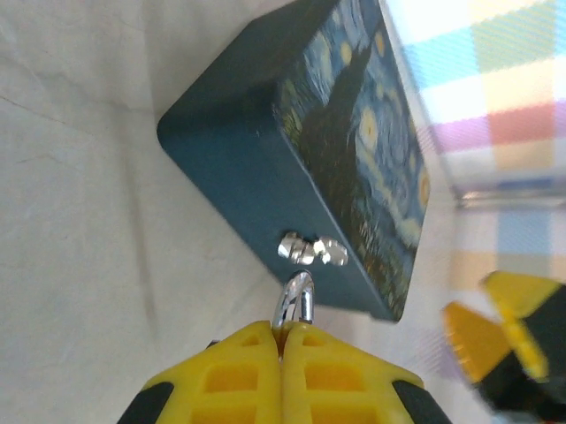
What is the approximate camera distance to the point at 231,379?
0.234ft

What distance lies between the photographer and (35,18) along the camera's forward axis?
0.415ft

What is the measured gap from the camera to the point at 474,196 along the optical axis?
75.8 cm

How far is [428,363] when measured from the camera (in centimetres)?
56.0

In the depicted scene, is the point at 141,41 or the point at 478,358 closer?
the point at 141,41

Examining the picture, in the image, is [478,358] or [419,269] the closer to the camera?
[478,358]

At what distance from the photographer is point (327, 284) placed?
21.0cm

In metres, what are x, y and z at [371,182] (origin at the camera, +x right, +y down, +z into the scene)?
(0.050, -0.016, 0.184)

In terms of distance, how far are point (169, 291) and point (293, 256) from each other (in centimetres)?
6.6

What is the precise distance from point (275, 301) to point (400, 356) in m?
0.291

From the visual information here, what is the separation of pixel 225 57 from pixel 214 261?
0.366 feet

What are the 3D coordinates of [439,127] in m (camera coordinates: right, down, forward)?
(0.286, -0.152, 0.614)

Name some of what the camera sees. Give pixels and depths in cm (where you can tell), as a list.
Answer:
- tin (239, 168): 15.1 cm
- padlock (296, 305)

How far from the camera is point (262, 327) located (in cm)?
8.6

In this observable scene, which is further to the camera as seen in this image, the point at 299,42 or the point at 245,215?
the point at 245,215

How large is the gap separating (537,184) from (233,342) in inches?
32.04

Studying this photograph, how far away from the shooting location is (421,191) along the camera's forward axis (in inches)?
10.23

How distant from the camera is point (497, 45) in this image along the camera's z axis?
1.489ft
